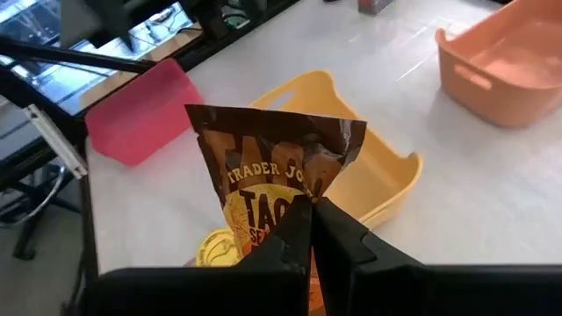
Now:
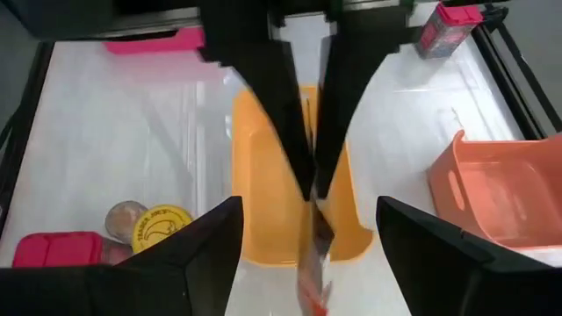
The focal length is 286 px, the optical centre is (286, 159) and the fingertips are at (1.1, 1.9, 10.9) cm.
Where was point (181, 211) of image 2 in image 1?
[225, 229]
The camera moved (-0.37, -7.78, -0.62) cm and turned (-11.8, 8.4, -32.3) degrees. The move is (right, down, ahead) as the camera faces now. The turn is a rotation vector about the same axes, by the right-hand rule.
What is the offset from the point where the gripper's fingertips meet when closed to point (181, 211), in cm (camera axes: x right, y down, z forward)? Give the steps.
Match in image 1: (225, 229)
Lens distortion: small
Without the rotation = (225, 229) rotated by (11.8, -8.4, 32.3) degrees = (170, 117)
Shift in y = 117 − 211 = -94 px
Pixels from centre = 117 − 159 = -42 px
Depth = (focal length × move down − pixels from centre × move ahead) / shift = (286 × (-7.78) − (-42) × (-0.62)) / (-94) = (-2225.08 − 26.04) / (-94) = -2251.12 / (-94) = 23.9 cm
Right of the camera = (x − centre x) × depth / focal length = (181 − 286) × 23.9 / 286 = -8.8 cm
Down from the camera = (y − centre y) × depth / focal length = (211 − 159) × 23.9 / 286 = 4.3 cm
From the fingertips = (right, down, depth) − fingertips = (-8.8, 4.3, 23.9) − (1.1, 1.9, 10.9) = (-9.9, 2.4, 13.0) cm
Would closing now pinch that exact spot? no
